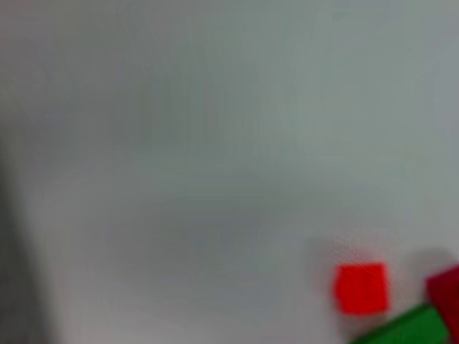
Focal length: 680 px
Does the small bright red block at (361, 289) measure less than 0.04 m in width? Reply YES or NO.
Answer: YES.
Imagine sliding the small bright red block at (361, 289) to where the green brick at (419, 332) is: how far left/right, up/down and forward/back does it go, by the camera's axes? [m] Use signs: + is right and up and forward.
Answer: [+0.017, -0.012, -0.004]
